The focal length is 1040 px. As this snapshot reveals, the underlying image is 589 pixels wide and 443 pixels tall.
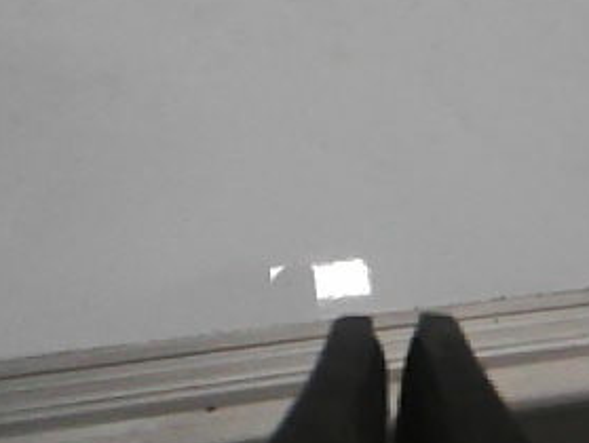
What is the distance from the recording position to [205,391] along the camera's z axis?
0.549ft

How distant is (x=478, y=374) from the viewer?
0.099 m

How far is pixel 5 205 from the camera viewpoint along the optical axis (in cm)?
16.6

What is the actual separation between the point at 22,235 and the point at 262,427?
4.7 cm

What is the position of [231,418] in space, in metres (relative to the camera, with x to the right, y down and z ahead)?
(-0.009, 0.030, 0.168)

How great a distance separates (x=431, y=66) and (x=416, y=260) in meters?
0.032

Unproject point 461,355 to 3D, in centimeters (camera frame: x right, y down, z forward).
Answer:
(1.6, 1.3, 10.3)

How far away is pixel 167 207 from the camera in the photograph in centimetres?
16.8

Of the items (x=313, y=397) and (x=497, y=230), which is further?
(x=497, y=230)

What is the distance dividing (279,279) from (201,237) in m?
0.014

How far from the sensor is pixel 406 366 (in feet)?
0.336

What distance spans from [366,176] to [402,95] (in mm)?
15

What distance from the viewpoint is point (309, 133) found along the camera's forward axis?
16.9cm

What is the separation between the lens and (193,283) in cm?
16.8

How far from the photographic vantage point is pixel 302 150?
169 millimetres

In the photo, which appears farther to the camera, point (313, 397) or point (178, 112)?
point (178, 112)

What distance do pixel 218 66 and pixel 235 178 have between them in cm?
1.8

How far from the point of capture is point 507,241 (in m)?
0.173

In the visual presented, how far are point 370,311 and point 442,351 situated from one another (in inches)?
2.64

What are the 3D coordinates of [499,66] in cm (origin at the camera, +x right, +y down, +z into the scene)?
(3.5, -2.6, 17.2)
